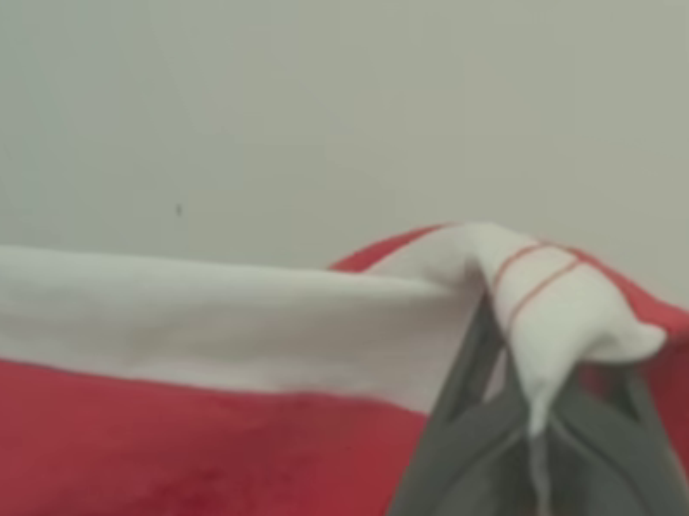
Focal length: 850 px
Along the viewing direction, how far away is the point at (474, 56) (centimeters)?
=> 56.6 centimeters, roughly.
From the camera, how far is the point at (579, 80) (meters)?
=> Looks like 0.538 meters.
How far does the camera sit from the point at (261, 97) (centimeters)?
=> Roughly 63.5 centimeters from the viewpoint.
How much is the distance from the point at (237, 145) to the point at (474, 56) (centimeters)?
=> Best guess: 18.7 centimeters.
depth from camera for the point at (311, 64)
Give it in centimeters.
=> Estimated at 61.6 centimeters.
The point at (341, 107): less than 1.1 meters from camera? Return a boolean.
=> True
